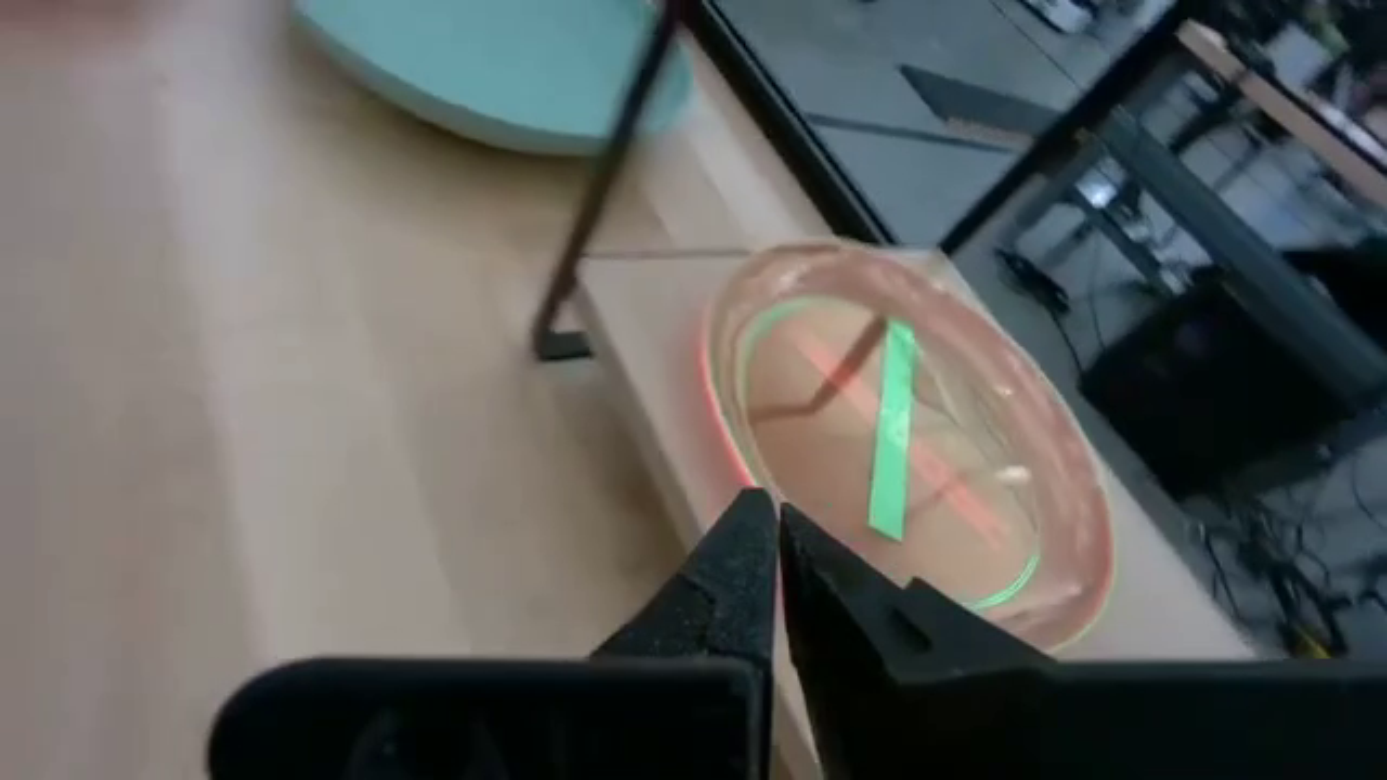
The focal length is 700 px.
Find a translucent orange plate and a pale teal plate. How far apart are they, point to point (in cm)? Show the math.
Translucent orange plate: pixel (898, 421), depth ≈ 24.4 cm
Pale teal plate: pixel (508, 68), depth ≈ 34.1 cm
Difference across the image ≈ 23.4 cm
Depth difference = 34.1 - 24.4 = 9.7 cm
Straight-line distance = √(difference across the image² + depth difference²) = √(23.4² + 9.7²) = 25.3 cm
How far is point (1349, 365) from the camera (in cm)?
174.5
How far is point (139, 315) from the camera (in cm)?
20.0
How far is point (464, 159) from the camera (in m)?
0.299
